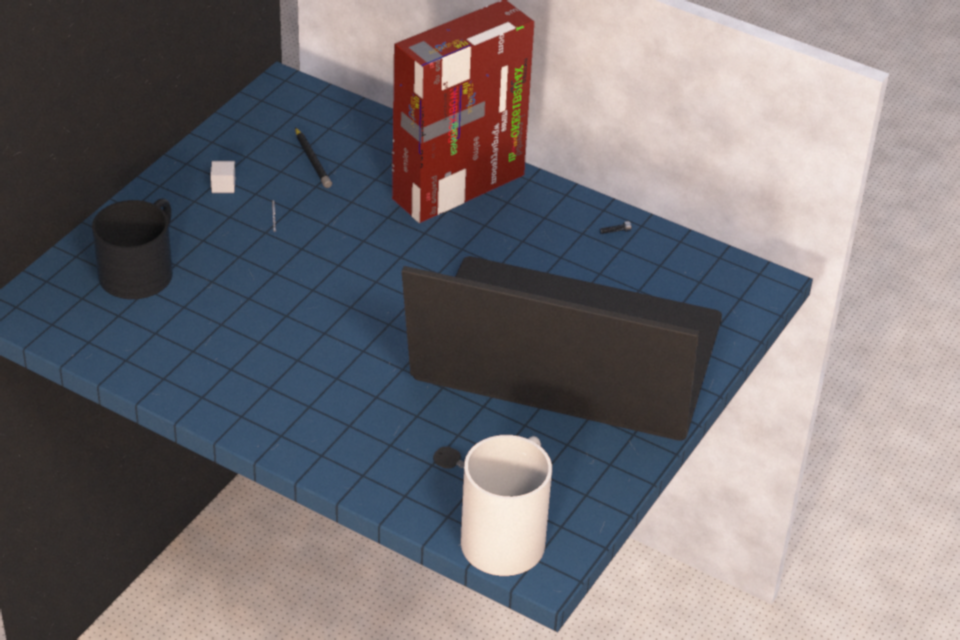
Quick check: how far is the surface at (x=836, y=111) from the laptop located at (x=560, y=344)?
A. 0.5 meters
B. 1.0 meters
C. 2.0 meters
A
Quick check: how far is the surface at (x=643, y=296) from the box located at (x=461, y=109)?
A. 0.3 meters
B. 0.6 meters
A
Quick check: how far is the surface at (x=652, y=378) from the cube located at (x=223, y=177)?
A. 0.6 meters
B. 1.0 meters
A
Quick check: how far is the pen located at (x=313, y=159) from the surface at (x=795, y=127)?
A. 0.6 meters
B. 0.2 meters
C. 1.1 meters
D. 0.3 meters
A
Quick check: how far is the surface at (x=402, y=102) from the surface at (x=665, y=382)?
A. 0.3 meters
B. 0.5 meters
B
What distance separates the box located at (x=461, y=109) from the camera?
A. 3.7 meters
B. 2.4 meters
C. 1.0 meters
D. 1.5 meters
B
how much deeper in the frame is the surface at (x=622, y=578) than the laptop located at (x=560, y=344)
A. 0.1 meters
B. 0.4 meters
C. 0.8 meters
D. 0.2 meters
C
